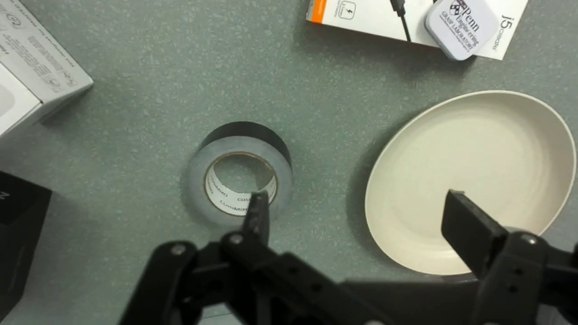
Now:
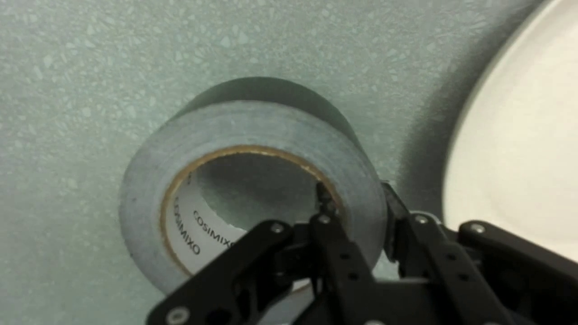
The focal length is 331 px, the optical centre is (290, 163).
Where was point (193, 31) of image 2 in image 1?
[255, 115]
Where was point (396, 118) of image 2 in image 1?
[346, 163]
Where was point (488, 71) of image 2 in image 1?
[385, 147]
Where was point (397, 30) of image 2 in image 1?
[348, 123]
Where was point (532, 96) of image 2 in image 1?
[411, 159]
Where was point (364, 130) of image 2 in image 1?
[330, 167]
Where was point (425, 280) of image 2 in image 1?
on the gripper
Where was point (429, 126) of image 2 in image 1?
[362, 168]
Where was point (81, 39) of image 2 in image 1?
[204, 113]
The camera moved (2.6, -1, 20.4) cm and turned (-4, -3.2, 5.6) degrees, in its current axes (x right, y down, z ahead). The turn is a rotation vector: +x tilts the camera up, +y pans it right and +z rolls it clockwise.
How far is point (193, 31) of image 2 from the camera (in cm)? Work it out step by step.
Match in image 1: (255, 115)
Lens distortion: small
Corrected for the turn = (255, 115) rotated by (4, 3.2, -5.6) degrees = (268, 94)
Shift in x = 268 - 193 = 75 px
Pixels from centre = 268 - 290 = -22 px
Depth = (focal length * move right - pixels from centre * move ahead) / shift = (331 * 2.6 - (-22) * 20.4) / 75 = (860.6 - (-448.8)) / 75 = 1309.4 / 75 = 17.5 cm
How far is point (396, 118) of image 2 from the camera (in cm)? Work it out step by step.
Match in image 1: (346, 163)
Lens distortion: small
Corrected for the turn = (346, 163) rotated by (4, 3.2, -5.6) degrees = (364, 133)
Shift in x = 364 - 396 = -32 px
Pixels from centre = 364 - 290 = 74 px
Depth = (focal length * move right - pixels from centre * move ahead) / shift = (331 * 2.6 - 74 * 20.4) / (-32) = (860.6 - 1509.6) / (-32) = -649 / (-32) = 20.3 cm
